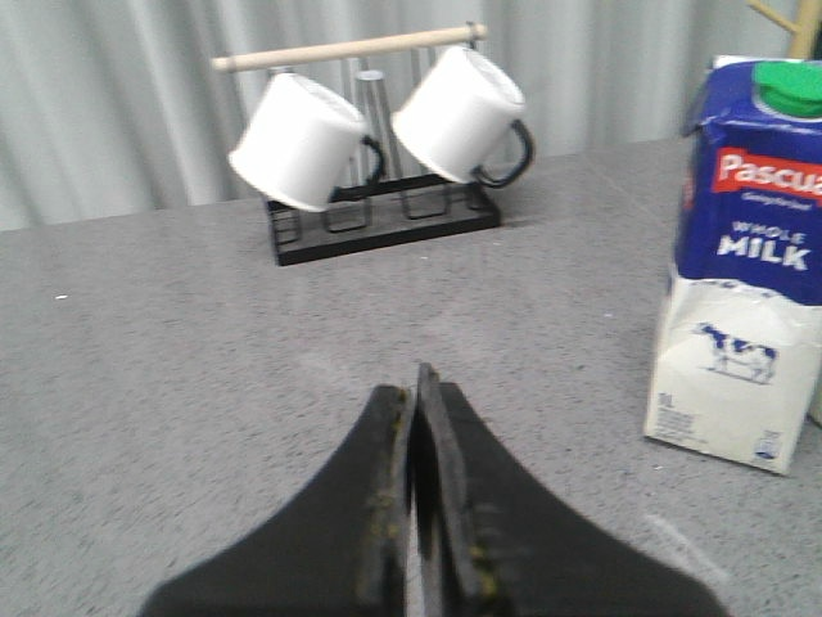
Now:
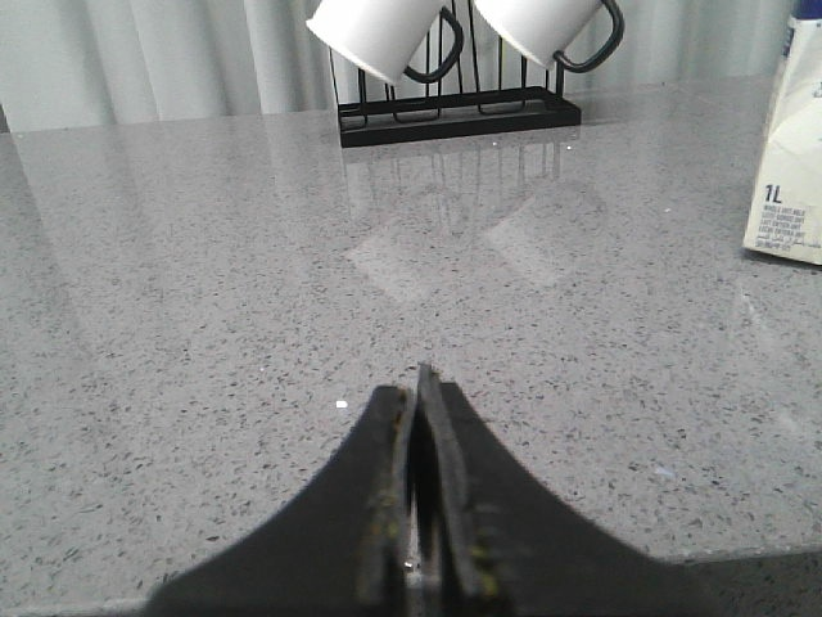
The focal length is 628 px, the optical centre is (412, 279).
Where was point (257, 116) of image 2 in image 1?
[187, 209]
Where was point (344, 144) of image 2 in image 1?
[281, 261]
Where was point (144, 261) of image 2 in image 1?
[97, 465]
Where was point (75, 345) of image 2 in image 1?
[47, 601]
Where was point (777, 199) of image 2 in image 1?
[670, 405]
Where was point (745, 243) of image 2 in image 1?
[646, 431]
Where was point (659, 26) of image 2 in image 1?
[571, 101]
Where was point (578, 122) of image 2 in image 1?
[499, 224]
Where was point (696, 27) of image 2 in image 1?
[605, 96]
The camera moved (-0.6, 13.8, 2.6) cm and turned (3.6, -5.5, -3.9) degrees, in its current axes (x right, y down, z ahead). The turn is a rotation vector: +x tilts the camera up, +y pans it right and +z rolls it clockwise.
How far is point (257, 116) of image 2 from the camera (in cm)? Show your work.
In image 1: (187, 209)
Lens distortion: small
Without the rotation = (187, 209) rotated by (-3.6, 5.5, 3.9) degrees = (258, 238)
Shift in y = 238 - 116 = 122 px
Pixels from centre = 238 - 279 = -41 px
Depth = (focal length · move down - pixels from centre · move ahead) / shift = (628 · 13.8 - (-41) · 2.6) / 122 = (8666.4 - (-106.6)) / 122 = 8773 / 122 = 71.9 cm
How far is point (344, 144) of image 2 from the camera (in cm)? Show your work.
In image 1: (281, 261)
Lens distortion: small
Without the rotation = (281, 261) rotated by (-3.6, 5.5, 3.9) degrees = (343, 294)
Shift in y = 294 - 144 = 150 px
Pixels from centre = 294 - 279 = 15 px
Depth = (focal length · move down - pixels from centre · move ahead) / shift = (628 · 13.8 - 15 · 2.6) / 150 = (8666.4 - 39) / 150 = 8627.4 / 150 = 57.5 cm
